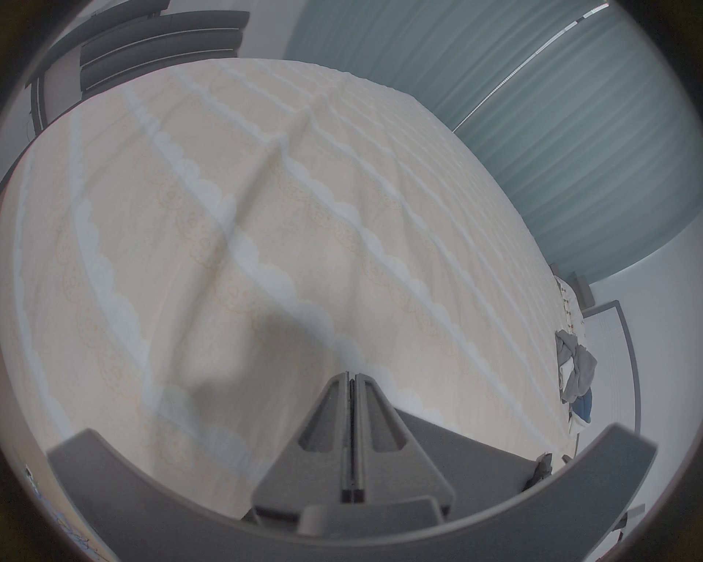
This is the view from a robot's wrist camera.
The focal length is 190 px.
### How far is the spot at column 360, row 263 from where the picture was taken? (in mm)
About 131 mm from the camera.

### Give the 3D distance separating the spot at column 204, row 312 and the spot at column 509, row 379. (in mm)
That's roughly 308 mm.

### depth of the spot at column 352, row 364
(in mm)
102 mm, roughly.

